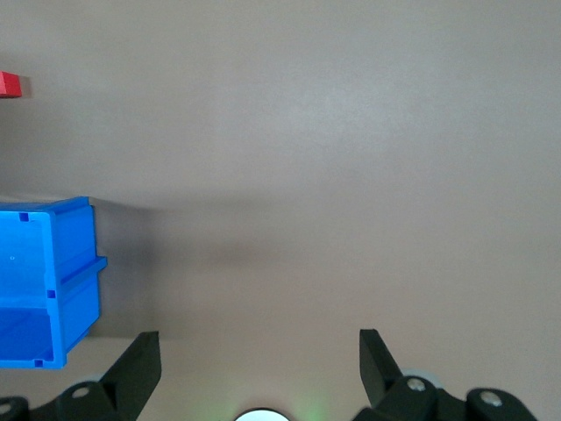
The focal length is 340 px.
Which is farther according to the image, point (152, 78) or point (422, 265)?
point (422, 265)

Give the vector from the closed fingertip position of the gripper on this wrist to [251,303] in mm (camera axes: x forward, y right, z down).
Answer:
(496, -50, 119)

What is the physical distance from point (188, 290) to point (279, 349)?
0.22 m

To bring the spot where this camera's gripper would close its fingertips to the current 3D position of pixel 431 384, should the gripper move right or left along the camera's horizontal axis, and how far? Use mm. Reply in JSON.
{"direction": "right", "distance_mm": 56}

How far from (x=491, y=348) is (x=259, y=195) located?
1.838 feet

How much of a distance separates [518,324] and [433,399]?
734 mm

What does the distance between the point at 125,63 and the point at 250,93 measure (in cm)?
21.9

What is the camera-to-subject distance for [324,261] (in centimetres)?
64.4

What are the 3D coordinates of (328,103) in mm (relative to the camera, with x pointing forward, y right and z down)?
(591, 80, -190)

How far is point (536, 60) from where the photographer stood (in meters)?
0.58

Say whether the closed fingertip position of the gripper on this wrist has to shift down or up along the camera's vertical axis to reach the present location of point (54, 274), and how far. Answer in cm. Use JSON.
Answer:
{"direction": "down", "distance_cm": 3.0}

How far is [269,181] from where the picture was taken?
2.022 ft

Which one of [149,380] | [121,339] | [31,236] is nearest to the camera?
[149,380]

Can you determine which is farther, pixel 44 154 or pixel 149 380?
pixel 44 154

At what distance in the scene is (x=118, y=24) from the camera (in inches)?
22.26

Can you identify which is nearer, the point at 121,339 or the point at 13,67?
the point at 13,67

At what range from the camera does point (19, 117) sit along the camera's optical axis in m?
0.59

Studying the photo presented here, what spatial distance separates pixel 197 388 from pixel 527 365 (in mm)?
677

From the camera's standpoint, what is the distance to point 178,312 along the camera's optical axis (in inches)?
26.13

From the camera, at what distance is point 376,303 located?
66.0 centimetres

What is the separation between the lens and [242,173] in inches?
24.14

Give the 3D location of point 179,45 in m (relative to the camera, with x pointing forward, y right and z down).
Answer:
(0.572, -0.175, -0.283)

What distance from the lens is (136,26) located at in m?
0.57

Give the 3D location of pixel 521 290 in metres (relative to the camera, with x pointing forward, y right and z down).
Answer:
(0.656, 0.468, 0.154)

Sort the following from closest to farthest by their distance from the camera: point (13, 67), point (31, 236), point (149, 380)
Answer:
point (149, 380)
point (13, 67)
point (31, 236)

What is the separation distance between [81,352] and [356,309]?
0.56m

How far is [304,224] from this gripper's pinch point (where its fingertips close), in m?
0.47
